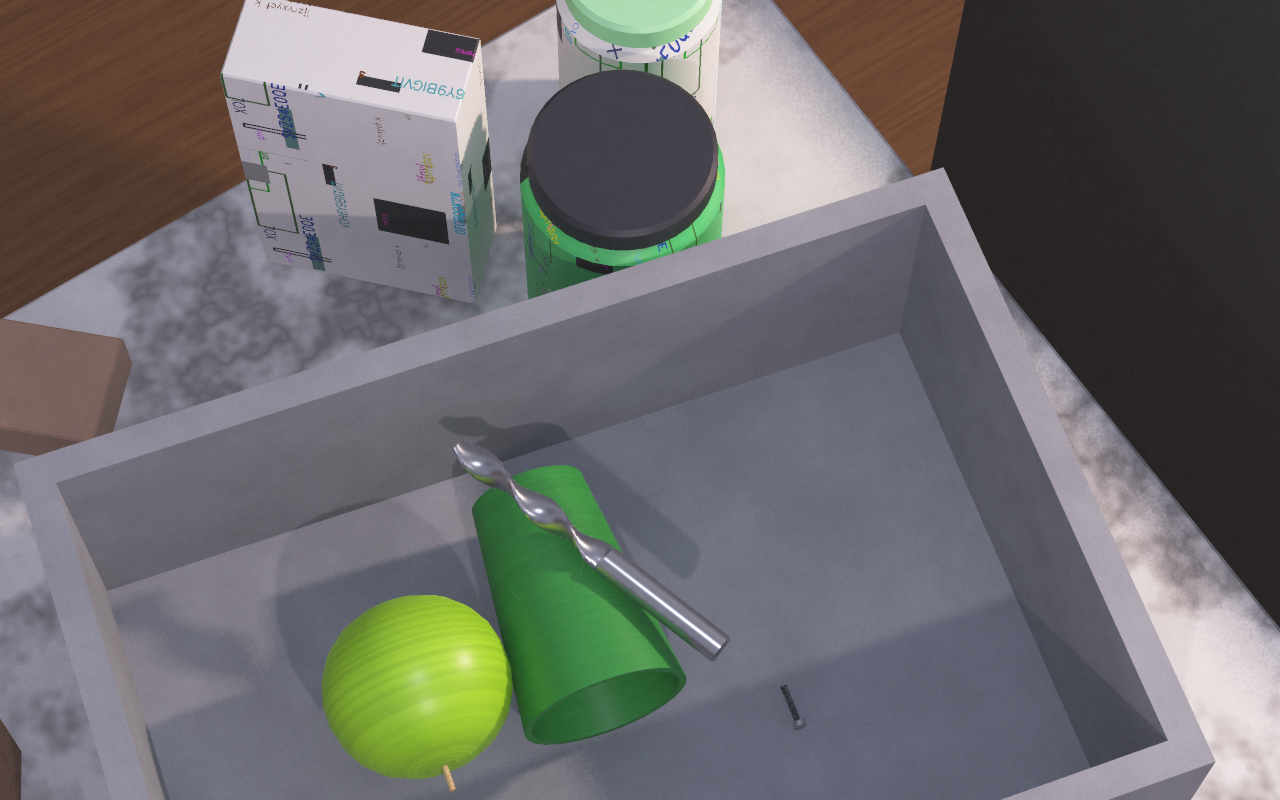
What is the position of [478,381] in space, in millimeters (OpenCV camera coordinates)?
(-64, -7, 1124)

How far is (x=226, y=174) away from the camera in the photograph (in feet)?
7.378

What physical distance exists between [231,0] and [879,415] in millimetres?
1229

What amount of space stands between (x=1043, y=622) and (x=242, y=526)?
12.96 inches

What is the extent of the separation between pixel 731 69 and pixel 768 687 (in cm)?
29.4

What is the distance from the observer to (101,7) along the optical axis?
7.584 ft

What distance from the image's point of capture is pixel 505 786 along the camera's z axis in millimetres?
1146

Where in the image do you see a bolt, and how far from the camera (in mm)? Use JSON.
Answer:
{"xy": [793, 709], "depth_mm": 1156}

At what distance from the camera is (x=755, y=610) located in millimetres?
1177

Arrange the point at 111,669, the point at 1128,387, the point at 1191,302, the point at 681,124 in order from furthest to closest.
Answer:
the point at 1128,387, the point at 1191,302, the point at 681,124, the point at 111,669

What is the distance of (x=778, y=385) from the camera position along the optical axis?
121.9 cm

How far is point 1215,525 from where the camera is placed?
5.540 feet

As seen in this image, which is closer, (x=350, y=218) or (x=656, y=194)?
(x=656, y=194)

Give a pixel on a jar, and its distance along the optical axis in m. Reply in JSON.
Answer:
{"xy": [617, 178], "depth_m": 1.108}

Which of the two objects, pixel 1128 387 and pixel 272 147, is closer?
pixel 272 147

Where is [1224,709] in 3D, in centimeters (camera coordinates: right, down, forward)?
(23.9, 12.7, 116.4)

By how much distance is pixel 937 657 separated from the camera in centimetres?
116.9

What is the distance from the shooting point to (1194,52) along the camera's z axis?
1.399 metres

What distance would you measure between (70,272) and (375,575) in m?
1.096
